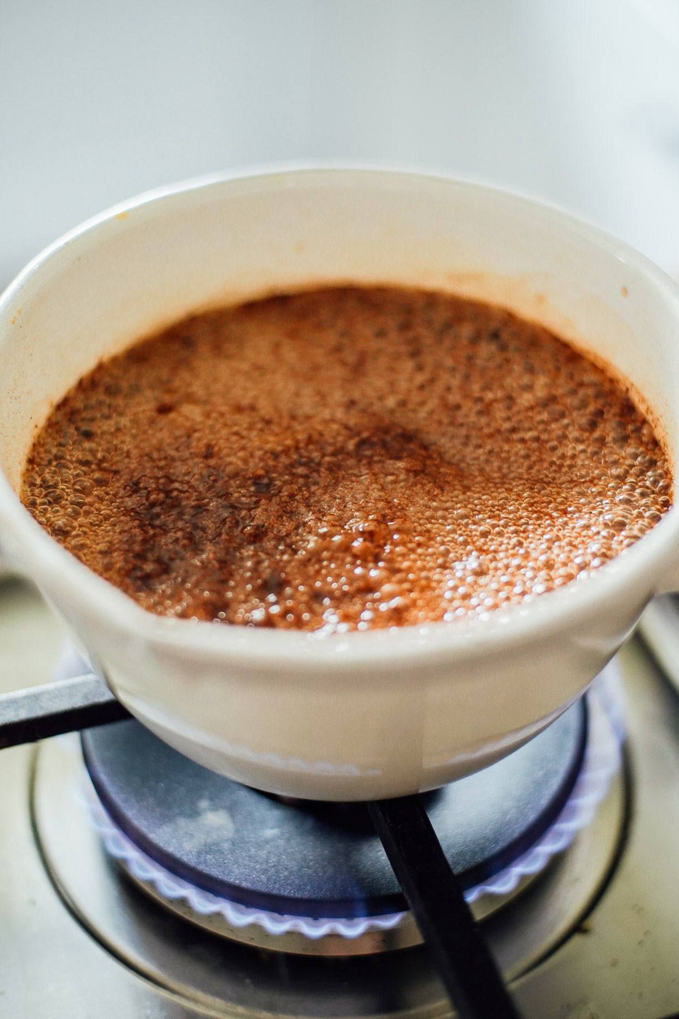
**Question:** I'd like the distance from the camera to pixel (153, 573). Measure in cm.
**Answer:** 23.6 centimeters

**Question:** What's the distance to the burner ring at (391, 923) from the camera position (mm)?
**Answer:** 228 millimeters

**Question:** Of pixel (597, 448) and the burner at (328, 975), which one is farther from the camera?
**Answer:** Pixel (597, 448)

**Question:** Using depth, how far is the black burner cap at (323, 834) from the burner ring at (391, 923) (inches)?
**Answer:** 0.8 inches

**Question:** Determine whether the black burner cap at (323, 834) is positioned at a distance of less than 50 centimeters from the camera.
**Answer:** Yes

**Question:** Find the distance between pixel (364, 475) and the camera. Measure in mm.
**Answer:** 261 millimeters

